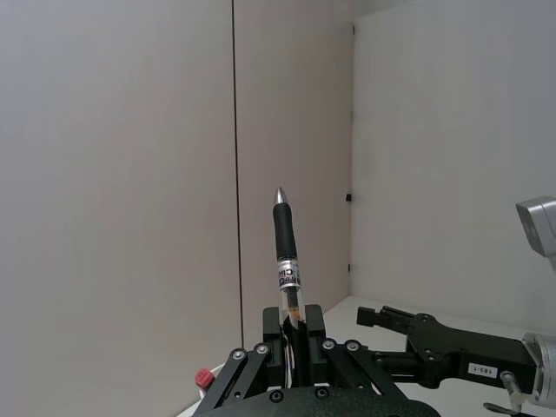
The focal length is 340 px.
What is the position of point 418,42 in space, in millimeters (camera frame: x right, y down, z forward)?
(301, -350, 736)

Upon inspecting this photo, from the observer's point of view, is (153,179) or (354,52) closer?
(153,179)

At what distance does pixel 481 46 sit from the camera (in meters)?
0.67

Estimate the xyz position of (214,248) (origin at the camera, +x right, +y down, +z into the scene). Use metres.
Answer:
(-0.092, 0.064, 0.483)

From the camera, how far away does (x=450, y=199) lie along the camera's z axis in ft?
2.38

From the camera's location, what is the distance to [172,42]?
40.9 cm

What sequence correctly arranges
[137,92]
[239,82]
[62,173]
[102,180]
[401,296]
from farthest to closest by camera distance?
[401,296] → [239,82] → [137,92] → [102,180] → [62,173]

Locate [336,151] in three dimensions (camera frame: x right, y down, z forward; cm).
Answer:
(13.0, -11.8, 78.0)

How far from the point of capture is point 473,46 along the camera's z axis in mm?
677

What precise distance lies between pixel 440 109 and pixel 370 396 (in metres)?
0.74

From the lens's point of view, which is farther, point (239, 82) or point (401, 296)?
point (401, 296)

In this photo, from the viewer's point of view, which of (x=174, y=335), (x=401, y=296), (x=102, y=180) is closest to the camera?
(x=102, y=180)

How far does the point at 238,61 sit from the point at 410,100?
432 mm

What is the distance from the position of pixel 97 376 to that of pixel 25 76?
29.5 cm

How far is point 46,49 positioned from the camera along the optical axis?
0.993ft

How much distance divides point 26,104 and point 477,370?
0.45 meters

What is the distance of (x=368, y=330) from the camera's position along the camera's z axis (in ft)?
2.30

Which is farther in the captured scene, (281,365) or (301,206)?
(301,206)

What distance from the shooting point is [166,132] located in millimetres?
410

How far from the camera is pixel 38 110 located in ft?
0.98

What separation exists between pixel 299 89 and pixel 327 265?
15.11 inches

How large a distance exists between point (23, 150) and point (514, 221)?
78.0 cm

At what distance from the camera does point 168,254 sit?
41.8 cm
